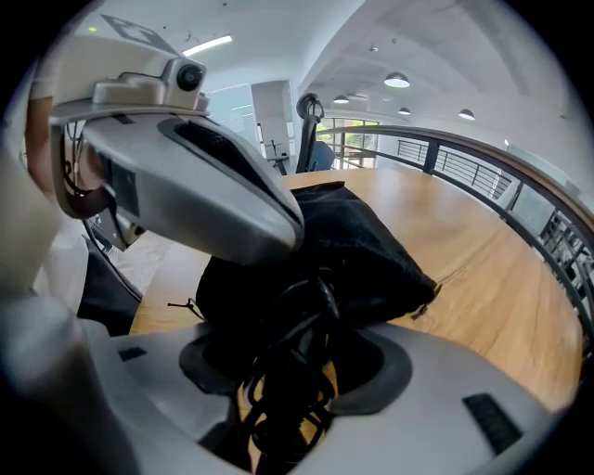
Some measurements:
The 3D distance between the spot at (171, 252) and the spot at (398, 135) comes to 1316 mm.
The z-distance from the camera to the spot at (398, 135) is 707 mm.
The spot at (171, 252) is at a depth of 219 mm.
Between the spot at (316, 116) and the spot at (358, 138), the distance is 5900 mm.
